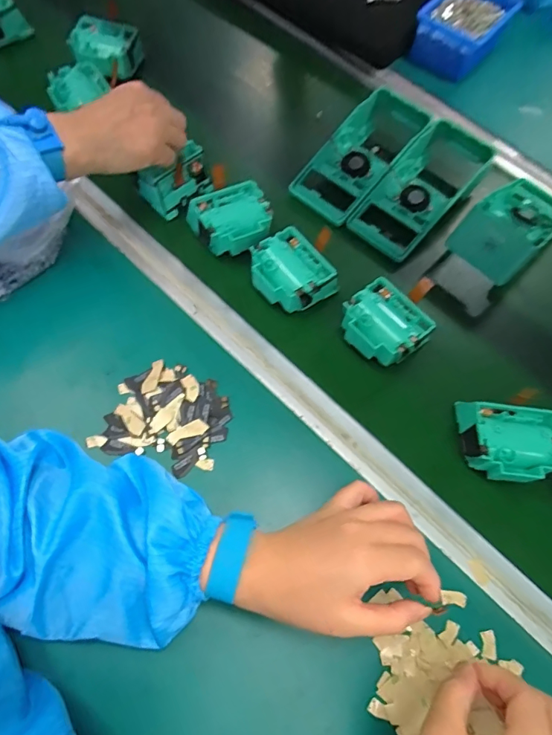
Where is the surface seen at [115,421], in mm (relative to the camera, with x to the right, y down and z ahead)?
(-147, 51, 395)

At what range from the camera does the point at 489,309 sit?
0.531 metres

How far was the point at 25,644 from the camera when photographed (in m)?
0.296

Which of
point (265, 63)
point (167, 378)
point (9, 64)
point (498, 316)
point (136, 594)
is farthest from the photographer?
point (265, 63)

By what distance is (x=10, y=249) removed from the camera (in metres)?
0.446

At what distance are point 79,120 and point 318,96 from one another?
448 mm

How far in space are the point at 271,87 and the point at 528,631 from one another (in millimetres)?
806

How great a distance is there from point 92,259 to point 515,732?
523mm

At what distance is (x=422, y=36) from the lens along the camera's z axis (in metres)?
0.718

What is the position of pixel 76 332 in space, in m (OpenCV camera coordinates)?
(-0.201, -0.032, 0.447)

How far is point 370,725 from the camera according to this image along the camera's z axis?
30.4 centimetres

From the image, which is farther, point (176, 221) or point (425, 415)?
point (176, 221)

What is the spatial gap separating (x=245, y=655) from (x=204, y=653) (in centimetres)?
3.3

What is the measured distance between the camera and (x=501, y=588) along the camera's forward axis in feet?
1.196

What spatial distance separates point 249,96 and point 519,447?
0.672 meters

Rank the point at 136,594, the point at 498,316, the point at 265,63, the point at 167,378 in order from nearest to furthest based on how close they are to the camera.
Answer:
the point at 136,594 < the point at 167,378 < the point at 498,316 < the point at 265,63

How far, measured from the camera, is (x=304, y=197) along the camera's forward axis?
0.569 metres

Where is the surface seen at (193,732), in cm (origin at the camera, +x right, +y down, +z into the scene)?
(-6.1, 27.0, 29.1)

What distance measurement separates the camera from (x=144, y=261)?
1.617 ft

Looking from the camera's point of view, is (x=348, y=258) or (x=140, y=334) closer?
(x=140, y=334)

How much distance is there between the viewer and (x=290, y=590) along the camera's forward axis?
0.278 metres

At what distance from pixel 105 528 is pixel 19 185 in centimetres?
29.1
